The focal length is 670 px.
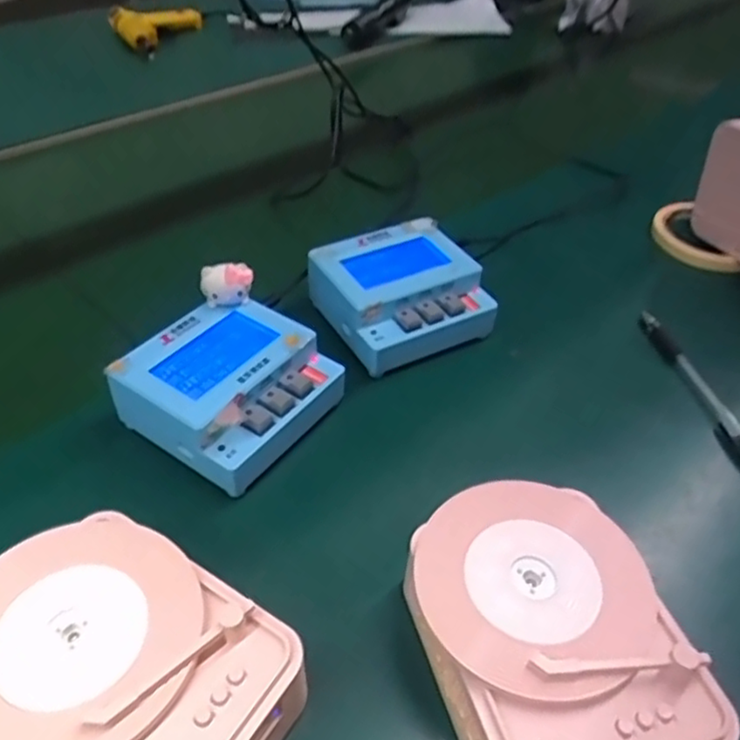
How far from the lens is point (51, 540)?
0.952 feet

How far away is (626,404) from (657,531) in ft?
0.325

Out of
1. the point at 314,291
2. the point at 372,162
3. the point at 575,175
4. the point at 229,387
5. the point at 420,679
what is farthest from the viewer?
the point at 575,175

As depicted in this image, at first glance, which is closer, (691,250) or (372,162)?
(691,250)

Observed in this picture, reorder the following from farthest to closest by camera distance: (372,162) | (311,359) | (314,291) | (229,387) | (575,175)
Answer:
(575,175), (372,162), (314,291), (311,359), (229,387)

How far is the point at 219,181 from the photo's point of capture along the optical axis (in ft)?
2.222

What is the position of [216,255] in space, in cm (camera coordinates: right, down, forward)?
(-15.6, -11.7, 67.6)

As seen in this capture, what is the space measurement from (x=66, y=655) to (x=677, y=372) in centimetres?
39.6

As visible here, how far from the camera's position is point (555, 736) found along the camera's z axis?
248 mm

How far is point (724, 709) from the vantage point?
10.10 inches

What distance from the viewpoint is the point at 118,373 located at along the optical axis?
0.376 metres

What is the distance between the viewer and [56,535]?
0.292 metres

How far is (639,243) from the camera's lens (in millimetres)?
584

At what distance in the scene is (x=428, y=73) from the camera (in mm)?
1115

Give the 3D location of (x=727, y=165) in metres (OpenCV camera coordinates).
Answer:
(0.286, -0.164, 0.533)

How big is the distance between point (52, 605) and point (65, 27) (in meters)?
1.015

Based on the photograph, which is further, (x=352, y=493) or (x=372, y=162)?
(x=372, y=162)

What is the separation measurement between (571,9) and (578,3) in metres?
0.026

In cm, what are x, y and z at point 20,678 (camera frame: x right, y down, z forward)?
(-13.2, 11.7, 25.1)

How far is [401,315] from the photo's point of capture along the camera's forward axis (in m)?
0.443

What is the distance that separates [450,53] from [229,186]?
68.5 centimetres

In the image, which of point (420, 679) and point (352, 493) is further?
point (352, 493)

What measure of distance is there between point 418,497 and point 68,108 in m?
0.960
